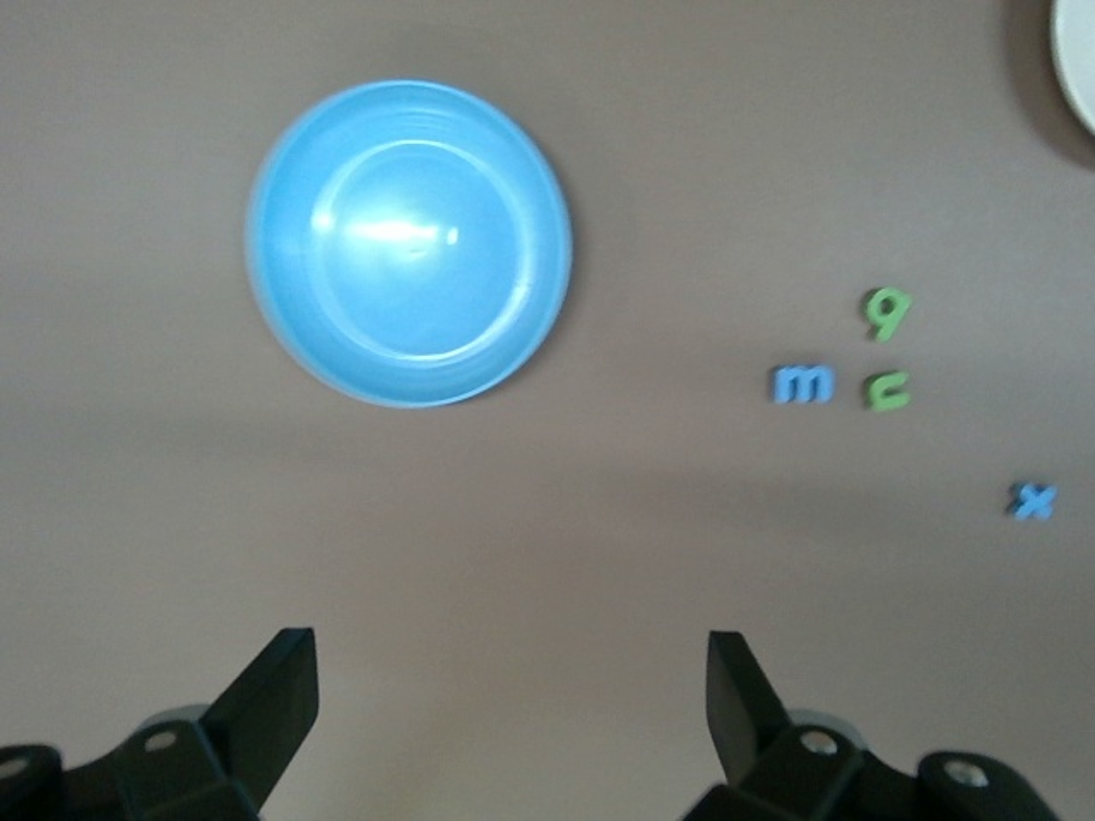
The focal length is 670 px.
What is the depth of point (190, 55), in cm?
41.4
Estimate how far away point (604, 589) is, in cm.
48.3
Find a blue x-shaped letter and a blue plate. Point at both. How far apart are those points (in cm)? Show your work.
Blue x-shaped letter: at (1032, 503), depth ≈ 46.1 cm
Blue plate: at (408, 226), depth ≈ 42.6 cm
Difference across the image ≈ 46.7 cm
Depth difference = 46.1 - 42.6 = 3.5 cm
Distance = √(difference across the image² + depth difference²) = √(46.7² + 3.5²) = 46.8 cm
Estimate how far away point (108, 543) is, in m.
0.479
